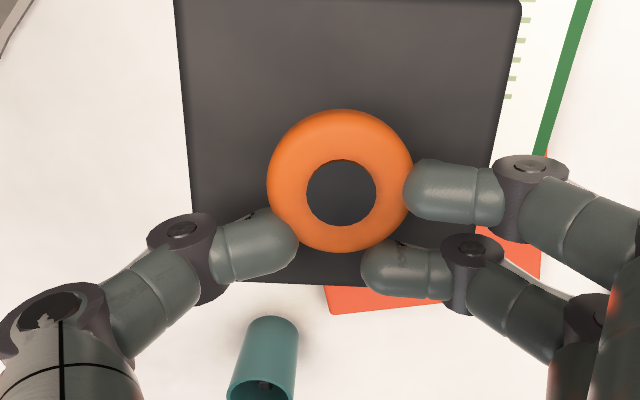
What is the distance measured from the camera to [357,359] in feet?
1.634

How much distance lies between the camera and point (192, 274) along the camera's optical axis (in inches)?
3.84

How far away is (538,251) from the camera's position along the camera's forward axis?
1.274 feet

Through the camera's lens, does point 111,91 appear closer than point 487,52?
No

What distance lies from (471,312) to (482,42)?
7.5 centimetres

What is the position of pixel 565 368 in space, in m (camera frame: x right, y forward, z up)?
(0.045, 0.074, -0.031)

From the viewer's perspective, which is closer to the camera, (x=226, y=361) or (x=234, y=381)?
(x=234, y=381)

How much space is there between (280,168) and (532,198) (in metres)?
0.058

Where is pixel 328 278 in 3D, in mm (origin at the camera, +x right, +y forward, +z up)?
(3, 146, -29)

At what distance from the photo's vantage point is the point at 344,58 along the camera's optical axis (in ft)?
0.382

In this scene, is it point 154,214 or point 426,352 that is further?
point 426,352

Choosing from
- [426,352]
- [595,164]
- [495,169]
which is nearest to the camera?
[495,169]

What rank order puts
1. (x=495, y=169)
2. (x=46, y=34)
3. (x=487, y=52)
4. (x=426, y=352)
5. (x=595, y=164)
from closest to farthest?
(x=495, y=169) < (x=487, y=52) < (x=46, y=34) < (x=595, y=164) < (x=426, y=352)

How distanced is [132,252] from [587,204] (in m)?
0.444

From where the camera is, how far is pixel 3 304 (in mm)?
480

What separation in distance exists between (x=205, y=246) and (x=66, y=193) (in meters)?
0.381

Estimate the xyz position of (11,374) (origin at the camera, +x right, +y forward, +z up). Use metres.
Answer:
(-0.052, 0.068, -0.029)

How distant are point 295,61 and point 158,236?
6.2 cm

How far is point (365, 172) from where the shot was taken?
100 millimetres

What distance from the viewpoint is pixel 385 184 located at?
4.09 inches

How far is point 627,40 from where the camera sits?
0.320m

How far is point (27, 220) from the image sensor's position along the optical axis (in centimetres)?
42.3
